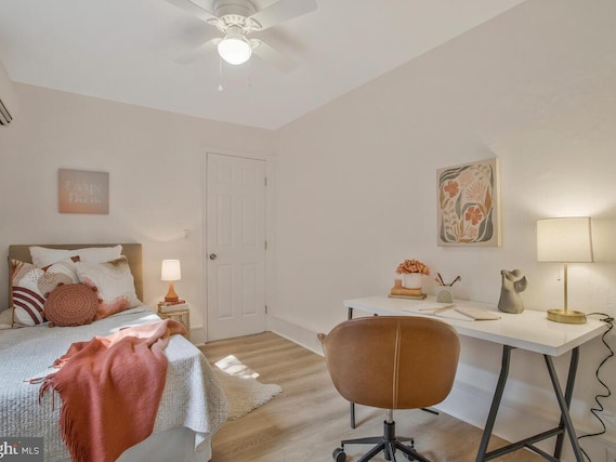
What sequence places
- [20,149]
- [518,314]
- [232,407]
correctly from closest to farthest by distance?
[518,314]
[232,407]
[20,149]

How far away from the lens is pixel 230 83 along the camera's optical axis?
311cm

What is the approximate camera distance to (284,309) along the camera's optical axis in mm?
4249

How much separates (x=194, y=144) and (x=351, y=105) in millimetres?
1793

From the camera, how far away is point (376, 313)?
7.21ft

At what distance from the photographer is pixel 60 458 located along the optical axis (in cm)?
148

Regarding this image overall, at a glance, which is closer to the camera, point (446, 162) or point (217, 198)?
point (446, 162)

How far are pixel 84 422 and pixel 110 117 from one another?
9.55 feet

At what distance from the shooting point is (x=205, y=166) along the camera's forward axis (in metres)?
3.98

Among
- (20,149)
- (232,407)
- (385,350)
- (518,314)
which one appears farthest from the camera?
(20,149)

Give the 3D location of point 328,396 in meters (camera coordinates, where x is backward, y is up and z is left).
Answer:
(-2.62, -1.22, -0.15)

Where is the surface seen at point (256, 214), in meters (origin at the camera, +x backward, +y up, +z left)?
(-4.33, 0.20, 0.63)

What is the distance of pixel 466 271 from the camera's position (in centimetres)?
232

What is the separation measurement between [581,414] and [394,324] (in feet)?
3.86

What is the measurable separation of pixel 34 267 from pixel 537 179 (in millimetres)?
3488

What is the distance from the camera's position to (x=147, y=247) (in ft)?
12.0

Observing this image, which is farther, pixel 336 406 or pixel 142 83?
pixel 142 83

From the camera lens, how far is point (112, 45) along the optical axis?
2463mm

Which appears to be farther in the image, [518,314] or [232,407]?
[232,407]

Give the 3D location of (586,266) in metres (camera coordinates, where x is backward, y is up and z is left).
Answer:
(-1.78, -0.18, -1.42)

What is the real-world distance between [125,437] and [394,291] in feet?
5.73

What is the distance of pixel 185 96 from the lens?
339cm

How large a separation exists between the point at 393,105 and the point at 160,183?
245 centimetres
